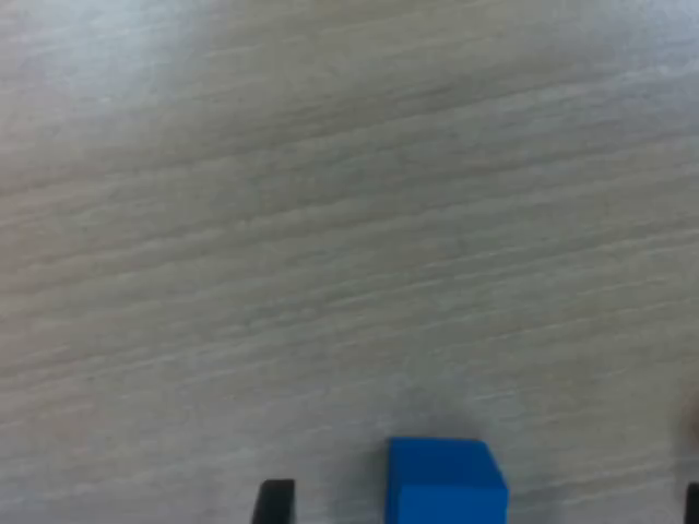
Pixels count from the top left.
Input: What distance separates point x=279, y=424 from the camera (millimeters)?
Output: 179 mm
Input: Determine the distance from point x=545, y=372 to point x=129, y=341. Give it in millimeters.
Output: 110 mm
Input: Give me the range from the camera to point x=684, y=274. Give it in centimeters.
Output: 17.4 cm
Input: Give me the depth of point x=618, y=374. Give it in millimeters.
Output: 179 mm
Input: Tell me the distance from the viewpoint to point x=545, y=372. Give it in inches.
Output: 7.0 in
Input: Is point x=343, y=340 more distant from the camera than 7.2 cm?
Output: yes
